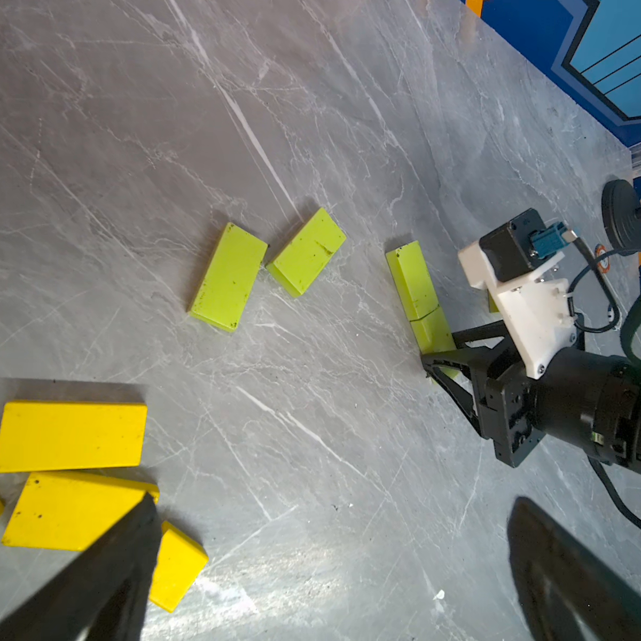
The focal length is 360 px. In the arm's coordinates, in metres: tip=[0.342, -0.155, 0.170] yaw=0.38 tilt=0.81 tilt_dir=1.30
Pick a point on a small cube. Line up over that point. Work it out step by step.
Small cube: at (183, 559)
Going straight down, the gripper lands at: (205, 435)
Gap right in the picture: about -0.012 m
Gap up in the picture: about -0.060 m
Picture right, in the arm's axes = (cos(yaw), sin(yaw)) = (cos(0.38), sin(0.38)) = (0.929, 0.371)
Picture up, in the arm's axes = (-sin(yaw), cos(yaw)) = (-0.371, 0.929)
Move = gap right * picture right + gap up * picture up = -0.012 * (0.929, 0.371) + (-0.060) * (-0.371, 0.929) = (0.011, -0.060) m
Goal = tip + move = (0.342, -0.155) + (0.011, -0.060) = (0.353, -0.215) m
Length of the move = sqrt(0.011^2 + (-0.060)^2) = 0.061 m
Already lined up (within 0.02 m)? 0.061 >= 0.02, so no
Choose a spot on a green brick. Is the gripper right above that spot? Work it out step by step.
Green brick: at (304, 257)
Going straight down, the gripper lands at: (205, 435)
Gap right in the picture: about 0.059 m
Gap up in the picture: about 0.112 m
Picture right, in the arm's axes = (cos(yaw), sin(yaw)) = (cos(0.38), sin(0.38)) = (0.929, 0.371)
Picture up, in the arm's axes = (-sin(yaw), cos(yaw)) = (-0.371, 0.929)
Move = gap right * picture right + gap up * picture up = 0.059 * (0.929, 0.371) + 0.112 * (-0.371, 0.929) = (0.013, 0.126) m
Goal = tip + move = (0.342, -0.155) + (0.013, 0.126) = (0.355, -0.029) m
Length of the move = sqrt(0.013^2 + 0.126^2) = 0.127 m
Lined up (within 0.02 m)? 0.127 >= 0.02, so no
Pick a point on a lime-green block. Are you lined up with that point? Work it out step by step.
Lime-green block: at (222, 297)
Going straight down, the gripper lands at: (205, 435)
Gap right in the picture: about 0.003 m
Gap up in the picture: about 0.080 m
Picture right, in the arm's axes = (cos(yaw), sin(yaw)) = (cos(0.38), sin(0.38)) = (0.929, 0.371)
Picture up, in the arm's axes = (-sin(yaw), cos(yaw)) = (-0.371, 0.929)
Move = gap right * picture right + gap up * picture up = 0.003 * (0.929, 0.371) + 0.080 * (-0.371, 0.929) = (-0.027, 0.075) m
Goal = tip + move = (0.342, -0.155) + (-0.027, 0.075) = (0.315, -0.080) m
Length of the move = sqrt((-0.027)^2 + 0.075^2) = 0.080 m
Lined up (within 0.02 m)? 0.080 >= 0.02, so no
